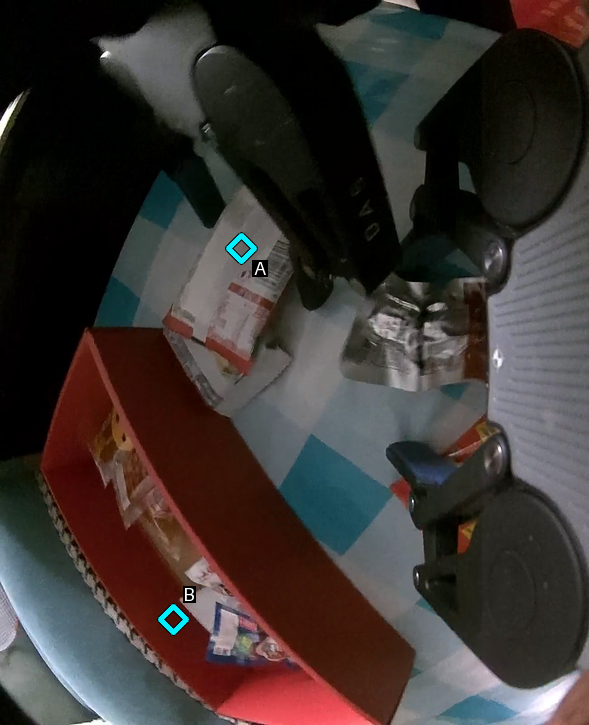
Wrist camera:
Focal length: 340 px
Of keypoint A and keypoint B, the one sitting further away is keypoint B.
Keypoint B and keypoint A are 0.30 m apart.
